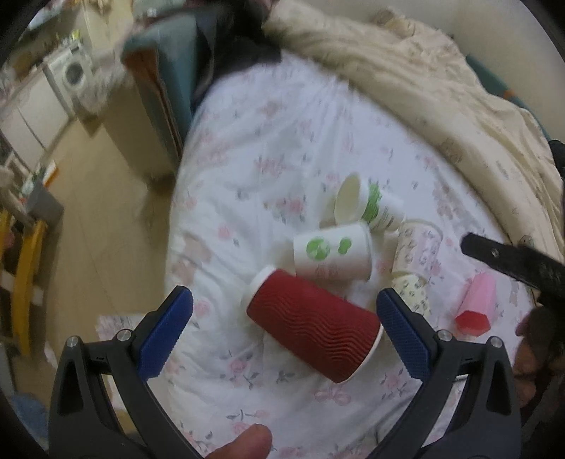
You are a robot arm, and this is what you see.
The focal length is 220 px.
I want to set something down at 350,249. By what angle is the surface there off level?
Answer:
~21 degrees
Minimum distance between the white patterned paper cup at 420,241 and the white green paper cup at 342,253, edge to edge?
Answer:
~4.8 cm
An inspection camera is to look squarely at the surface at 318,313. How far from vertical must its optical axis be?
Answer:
~19 degrees
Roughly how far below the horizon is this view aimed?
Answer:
~65 degrees
